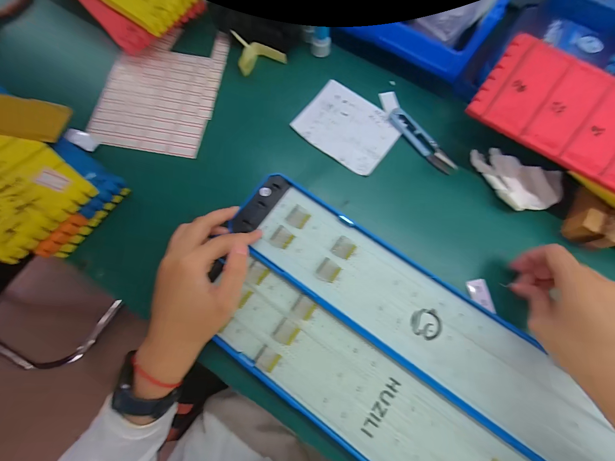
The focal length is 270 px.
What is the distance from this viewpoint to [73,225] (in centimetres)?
27.7

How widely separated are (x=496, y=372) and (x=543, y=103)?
261 millimetres

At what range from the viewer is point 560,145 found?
0.870ft

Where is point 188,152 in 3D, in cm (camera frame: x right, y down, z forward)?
(-14.1, -9.3, 32.6)

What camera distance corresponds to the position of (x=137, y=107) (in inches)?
13.30

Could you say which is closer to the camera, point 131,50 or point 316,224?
point 316,224

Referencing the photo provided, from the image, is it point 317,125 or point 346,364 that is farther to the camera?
point 317,125

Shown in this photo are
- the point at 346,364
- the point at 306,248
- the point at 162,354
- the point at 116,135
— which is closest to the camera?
the point at 162,354

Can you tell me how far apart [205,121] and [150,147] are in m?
0.071

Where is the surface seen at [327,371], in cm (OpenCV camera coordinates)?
(1.9, 13.2, 25.8)

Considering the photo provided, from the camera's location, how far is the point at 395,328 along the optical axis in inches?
10.61

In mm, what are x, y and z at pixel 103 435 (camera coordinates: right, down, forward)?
(-166, 167, 224)

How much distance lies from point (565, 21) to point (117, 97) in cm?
52.4

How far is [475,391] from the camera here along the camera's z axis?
252 mm

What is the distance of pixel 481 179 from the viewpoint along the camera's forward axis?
33.1 cm

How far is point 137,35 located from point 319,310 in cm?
38.7

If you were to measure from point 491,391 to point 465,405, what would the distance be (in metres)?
0.028

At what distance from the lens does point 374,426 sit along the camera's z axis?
0.244 meters

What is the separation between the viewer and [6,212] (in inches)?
9.99

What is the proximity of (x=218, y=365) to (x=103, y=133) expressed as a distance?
29.8cm

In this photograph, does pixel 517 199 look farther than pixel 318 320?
Yes

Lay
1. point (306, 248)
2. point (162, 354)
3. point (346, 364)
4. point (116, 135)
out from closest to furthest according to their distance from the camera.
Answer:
point (162, 354), point (346, 364), point (306, 248), point (116, 135)

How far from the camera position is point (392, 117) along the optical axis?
340 millimetres
